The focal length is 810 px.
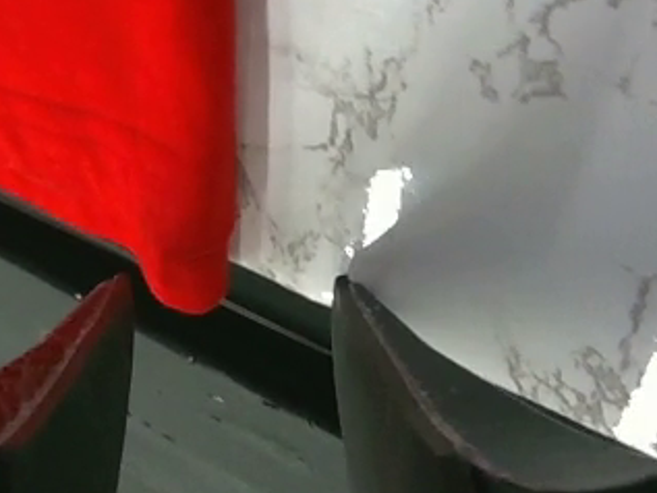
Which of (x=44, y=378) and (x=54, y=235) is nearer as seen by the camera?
(x=44, y=378)

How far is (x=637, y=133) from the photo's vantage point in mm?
107

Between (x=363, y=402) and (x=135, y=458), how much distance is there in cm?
14.6

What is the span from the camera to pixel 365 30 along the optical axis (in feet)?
0.383

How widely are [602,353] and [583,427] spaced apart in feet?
0.061

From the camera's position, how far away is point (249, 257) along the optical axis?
162 mm

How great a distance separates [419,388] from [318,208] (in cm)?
5.4

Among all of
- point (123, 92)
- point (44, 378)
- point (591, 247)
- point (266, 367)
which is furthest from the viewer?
point (266, 367)

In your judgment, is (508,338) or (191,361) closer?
(508,338)

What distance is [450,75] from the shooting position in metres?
0.115

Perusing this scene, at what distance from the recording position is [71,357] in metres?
0.103

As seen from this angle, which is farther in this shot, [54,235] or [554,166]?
[54,235]

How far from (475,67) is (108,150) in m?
0.076

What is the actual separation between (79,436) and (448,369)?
46 millimetres

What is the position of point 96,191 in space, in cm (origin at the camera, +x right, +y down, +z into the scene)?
(-4.8, -1.1, 16.3)

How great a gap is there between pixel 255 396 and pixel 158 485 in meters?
0.068

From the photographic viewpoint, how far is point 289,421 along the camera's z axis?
0.614ft

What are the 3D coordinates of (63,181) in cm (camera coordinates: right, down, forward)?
(-5.6, -1.4, 16.7)

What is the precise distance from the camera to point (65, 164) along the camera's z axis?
0.536 feet

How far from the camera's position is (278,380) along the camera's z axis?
18.4 cm

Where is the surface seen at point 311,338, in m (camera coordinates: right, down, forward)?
(-0.004, 0.019, 0.171)

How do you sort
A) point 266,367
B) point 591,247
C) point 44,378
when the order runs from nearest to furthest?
point 44,378
point 591,247
point 266,367

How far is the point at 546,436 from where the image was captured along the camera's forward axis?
83 mm
